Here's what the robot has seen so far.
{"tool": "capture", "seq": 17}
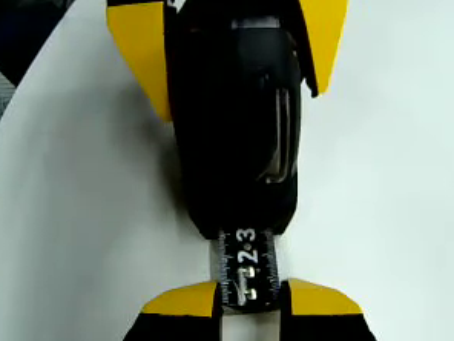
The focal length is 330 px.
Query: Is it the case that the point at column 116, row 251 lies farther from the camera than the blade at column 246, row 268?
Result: Yes
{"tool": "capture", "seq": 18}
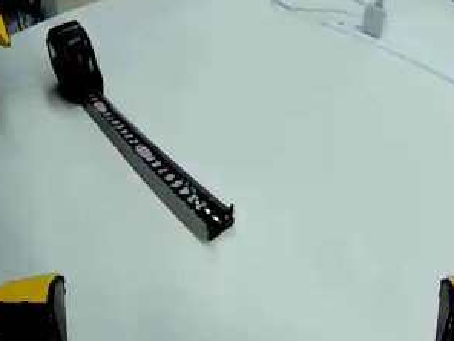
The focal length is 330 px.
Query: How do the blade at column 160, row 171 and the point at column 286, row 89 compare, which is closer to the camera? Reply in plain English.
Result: That's the blade at column 160, row 171.
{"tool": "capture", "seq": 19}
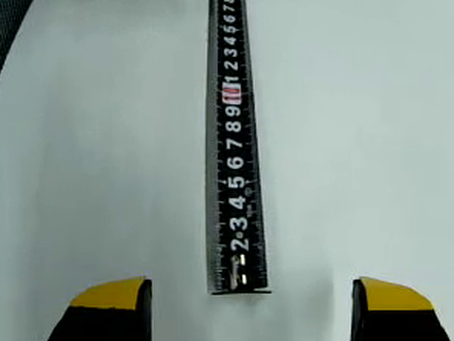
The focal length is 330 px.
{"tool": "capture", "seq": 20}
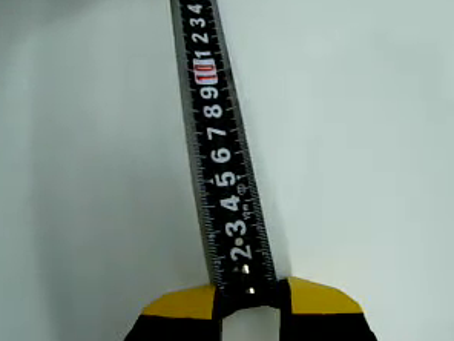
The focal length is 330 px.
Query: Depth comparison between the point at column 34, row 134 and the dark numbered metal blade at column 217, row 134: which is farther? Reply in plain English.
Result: The point at column 34, row 134 lies farther out.
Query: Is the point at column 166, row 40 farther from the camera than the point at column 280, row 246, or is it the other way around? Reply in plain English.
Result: My answer is the point at column 166, row 40.
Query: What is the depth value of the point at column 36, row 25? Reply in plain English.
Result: The depth is 176 mm.
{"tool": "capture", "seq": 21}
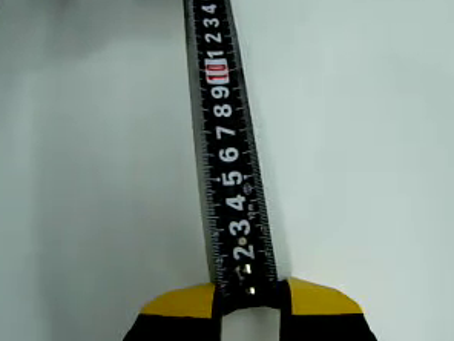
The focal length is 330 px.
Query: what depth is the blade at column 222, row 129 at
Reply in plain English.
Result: Roughly 126 mm from the viewpoint.
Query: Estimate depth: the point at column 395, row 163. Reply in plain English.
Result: Depth: 136 mm.
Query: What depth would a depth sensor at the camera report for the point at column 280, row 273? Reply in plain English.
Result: Estimated at 133 mm.
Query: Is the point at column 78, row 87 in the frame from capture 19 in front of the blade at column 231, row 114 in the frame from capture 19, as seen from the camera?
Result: No
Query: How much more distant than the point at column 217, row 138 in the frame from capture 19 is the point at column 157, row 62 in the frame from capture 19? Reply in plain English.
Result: Just about 34 mm.
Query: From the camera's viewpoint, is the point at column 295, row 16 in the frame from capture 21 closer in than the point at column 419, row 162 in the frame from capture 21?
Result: No
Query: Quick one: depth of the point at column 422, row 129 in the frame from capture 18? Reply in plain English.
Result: Maybe 306 mm.
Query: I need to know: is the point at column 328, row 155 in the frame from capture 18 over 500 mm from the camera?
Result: No
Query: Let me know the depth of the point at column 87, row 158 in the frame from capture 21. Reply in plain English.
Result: Estimated at 153 mm.
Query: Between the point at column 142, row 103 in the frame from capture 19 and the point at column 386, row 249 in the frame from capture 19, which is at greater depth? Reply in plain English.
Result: That's the point at column 142, row 103 in the frame from capture 19.
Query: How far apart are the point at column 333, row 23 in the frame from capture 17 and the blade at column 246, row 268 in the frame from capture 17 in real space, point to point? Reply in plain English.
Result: Somewhere around 98 mm.
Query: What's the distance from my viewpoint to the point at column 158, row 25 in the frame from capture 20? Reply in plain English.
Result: 162 mm, roughly.
